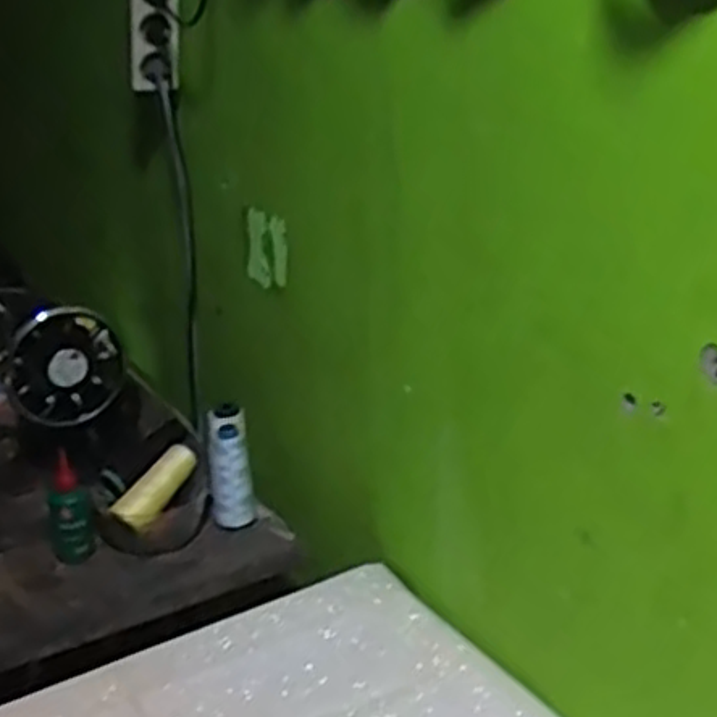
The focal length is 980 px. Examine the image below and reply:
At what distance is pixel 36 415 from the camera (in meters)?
1.055

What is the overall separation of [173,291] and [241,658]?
0.651 m

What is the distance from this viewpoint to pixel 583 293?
66.1 centimetres

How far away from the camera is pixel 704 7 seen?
0.540 m

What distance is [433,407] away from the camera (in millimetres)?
846

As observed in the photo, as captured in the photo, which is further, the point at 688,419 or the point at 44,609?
the point at 44,609

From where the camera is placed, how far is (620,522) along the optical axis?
0.688 metres

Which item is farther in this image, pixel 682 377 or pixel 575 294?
pixel 575 294

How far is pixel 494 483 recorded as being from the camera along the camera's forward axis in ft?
2.596

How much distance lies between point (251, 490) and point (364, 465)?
5.53 inches

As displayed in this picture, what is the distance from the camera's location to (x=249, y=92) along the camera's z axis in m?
1.001

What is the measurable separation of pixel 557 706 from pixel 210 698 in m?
0.281

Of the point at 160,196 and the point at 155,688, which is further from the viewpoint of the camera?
the point at 160,196

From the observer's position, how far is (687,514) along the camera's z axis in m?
0.624

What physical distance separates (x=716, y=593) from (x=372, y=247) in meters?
0.405

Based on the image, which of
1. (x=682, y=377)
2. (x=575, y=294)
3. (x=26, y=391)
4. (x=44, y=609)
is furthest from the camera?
(x=26, y=391)

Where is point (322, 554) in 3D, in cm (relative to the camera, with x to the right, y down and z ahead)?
(-3.7, 19.8, 99.3)

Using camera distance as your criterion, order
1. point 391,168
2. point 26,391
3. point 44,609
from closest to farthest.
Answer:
point 391,168
point 44,609
point 26,391

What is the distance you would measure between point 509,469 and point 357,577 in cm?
23.1

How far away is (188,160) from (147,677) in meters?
0.539

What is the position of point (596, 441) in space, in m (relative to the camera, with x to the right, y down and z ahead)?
(0.165, 0.058, 0.693)

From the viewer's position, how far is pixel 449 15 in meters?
0.699

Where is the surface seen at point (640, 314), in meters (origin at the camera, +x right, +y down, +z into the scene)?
(0.175, -0.028, 0.621)
